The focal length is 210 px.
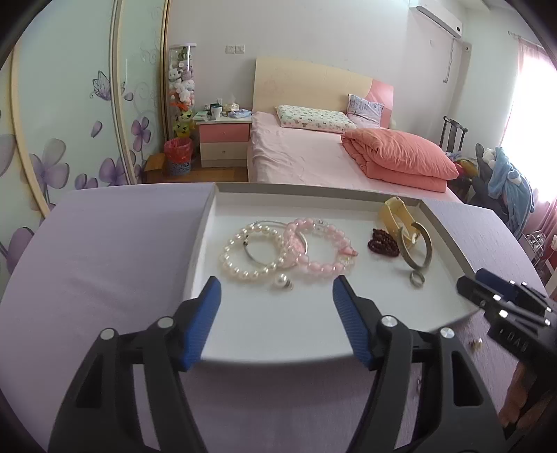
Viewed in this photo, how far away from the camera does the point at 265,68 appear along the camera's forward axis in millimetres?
1541

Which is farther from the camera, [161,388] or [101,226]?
[101,226]

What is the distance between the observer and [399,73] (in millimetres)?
1626

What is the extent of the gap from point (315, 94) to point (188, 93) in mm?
1178

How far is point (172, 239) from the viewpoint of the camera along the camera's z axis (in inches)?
8.83

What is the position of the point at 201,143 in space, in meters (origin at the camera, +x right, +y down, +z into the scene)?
(-0.659, -0.729, 1.674)

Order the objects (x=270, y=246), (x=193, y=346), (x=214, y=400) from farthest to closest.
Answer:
1. (x=270, y=246)
2. (x=214, y=400)
3. (x=193, y=346)

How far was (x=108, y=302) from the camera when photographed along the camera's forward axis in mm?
151

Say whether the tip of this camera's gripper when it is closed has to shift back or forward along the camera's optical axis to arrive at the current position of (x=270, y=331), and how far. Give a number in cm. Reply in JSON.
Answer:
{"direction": "forward", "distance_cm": 3.1}

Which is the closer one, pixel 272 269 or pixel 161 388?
pixel 161 388

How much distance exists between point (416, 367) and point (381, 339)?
143 millimetres

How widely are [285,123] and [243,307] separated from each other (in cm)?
161.2

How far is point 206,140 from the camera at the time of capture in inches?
65.62

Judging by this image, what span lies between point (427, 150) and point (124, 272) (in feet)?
4.754

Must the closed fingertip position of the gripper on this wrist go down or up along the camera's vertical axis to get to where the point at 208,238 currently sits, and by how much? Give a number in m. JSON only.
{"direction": "up", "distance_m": 0.023}

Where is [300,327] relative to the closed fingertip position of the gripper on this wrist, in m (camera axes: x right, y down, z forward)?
(0.020, 0.050, 0.036)

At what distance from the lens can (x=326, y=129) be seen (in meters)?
1.576

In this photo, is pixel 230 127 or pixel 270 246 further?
pixel 230 127

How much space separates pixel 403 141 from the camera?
3.326 feet

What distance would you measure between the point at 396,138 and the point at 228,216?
120.4 centimetres

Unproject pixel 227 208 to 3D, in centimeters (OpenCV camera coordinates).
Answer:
(-6.3, -2.4, 26.6)

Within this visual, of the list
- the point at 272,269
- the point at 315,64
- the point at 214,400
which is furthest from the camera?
the point at 315,64

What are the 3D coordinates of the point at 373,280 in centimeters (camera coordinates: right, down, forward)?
(10.3, 5.7, 20.9)

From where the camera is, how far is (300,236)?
0.802ft

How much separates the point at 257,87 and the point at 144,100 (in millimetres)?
1003

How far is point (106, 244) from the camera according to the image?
0.665ft

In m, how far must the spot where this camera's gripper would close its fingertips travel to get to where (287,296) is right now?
0.065
